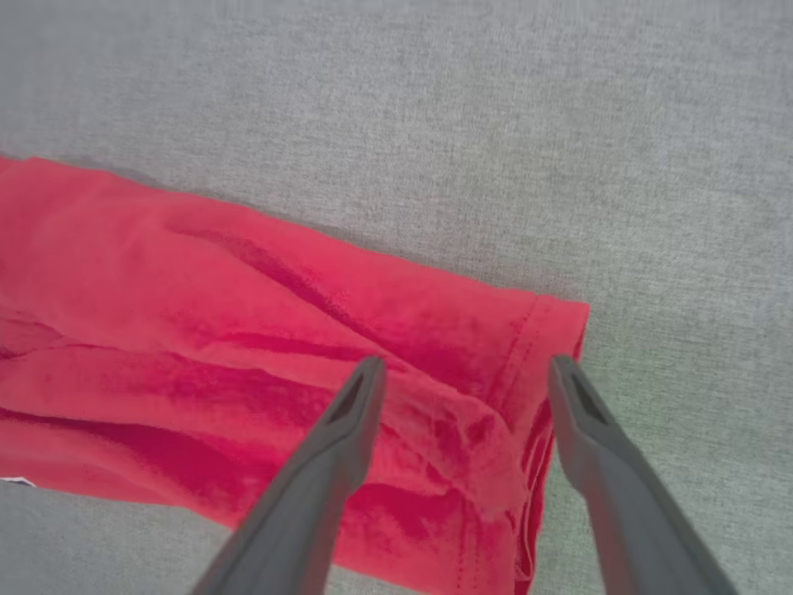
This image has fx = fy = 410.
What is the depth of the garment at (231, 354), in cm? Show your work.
True size ≈ 11.0 cm
Edges: (190, 509), (268, 216)
Size in pixels = √((268 - 190)² + (509 - 216)²) = 303 px
Depth = focal length × true size / size in pixels = 410 × 11.0 / 303 = 14.9 cm
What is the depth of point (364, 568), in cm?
13.5
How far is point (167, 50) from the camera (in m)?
0.182
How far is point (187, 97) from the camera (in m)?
0.177
